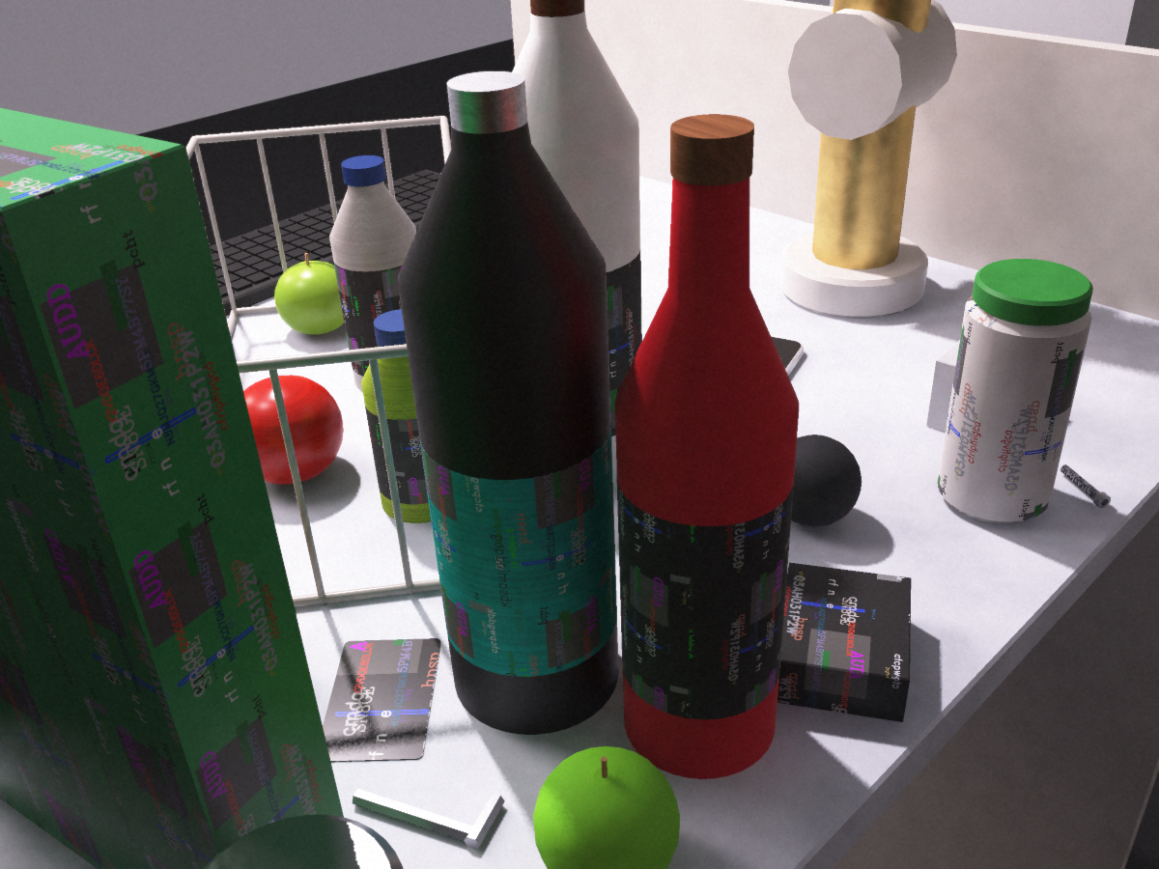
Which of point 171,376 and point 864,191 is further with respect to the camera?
point 864,191

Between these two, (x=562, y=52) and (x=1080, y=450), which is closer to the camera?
(x=562, y=52)

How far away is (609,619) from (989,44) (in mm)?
639

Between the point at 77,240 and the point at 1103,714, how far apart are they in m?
1.094

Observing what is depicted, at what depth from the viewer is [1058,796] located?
118.3cm

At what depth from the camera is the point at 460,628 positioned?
531 mm

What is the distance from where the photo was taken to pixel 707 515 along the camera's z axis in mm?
440

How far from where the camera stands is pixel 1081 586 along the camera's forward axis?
25.79 inches

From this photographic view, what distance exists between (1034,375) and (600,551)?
281 millimetres

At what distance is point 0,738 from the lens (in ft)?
1.576

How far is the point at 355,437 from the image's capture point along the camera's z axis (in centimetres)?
79.8

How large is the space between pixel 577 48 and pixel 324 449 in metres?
0.304

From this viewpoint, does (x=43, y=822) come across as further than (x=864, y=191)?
No

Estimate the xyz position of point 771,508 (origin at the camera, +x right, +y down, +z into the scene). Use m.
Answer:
(0.078, 0.030, 0.449)

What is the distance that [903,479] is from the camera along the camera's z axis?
28.52 inches

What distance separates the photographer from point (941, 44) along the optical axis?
2.804 feet

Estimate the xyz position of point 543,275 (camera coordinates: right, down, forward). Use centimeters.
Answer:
(-1.4, -6.2, 43.0)
